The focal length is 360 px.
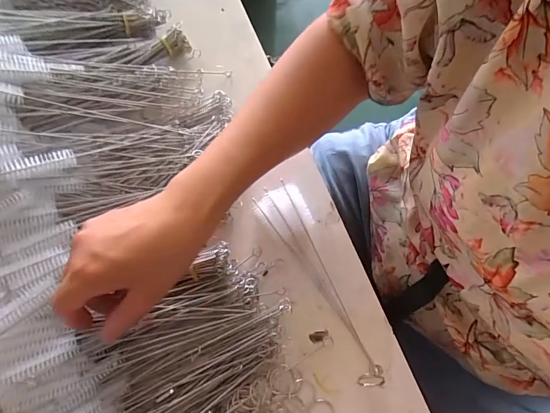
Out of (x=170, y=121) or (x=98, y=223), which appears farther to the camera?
(x=170, y=121)

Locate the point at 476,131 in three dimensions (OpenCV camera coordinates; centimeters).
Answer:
(12.6, -4.7, 21.6)

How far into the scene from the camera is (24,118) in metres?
0.329

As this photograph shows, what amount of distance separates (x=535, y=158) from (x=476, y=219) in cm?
5.6

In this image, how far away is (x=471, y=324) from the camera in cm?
33.6

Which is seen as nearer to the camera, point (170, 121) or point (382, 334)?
point (382, 334)

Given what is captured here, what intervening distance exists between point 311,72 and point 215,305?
8.61 inches

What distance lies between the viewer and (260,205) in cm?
37.2

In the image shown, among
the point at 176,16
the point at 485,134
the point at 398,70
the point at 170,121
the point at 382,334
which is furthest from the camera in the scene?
the point at 176,16

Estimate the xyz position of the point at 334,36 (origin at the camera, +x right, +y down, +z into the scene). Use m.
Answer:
(0.047, -0.134, 0.282)

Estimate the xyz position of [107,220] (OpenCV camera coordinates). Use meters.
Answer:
(-0.119, 0.010, 0.272)

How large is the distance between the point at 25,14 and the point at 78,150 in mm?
160

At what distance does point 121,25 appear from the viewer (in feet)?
1.424

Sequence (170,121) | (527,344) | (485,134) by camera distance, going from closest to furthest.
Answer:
(485,134) → (527,344) → (170,121)

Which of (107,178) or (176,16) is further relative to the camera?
(176,16)

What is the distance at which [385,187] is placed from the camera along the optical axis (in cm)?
40.3

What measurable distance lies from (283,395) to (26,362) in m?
0.203

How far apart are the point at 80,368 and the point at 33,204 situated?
0.454 ft

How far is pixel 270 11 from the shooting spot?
53.65 inches

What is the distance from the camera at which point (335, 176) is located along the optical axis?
43.1 cm

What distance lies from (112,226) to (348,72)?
0.217m

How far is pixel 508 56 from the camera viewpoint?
0.593 ft

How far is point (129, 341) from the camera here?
12.50 inches
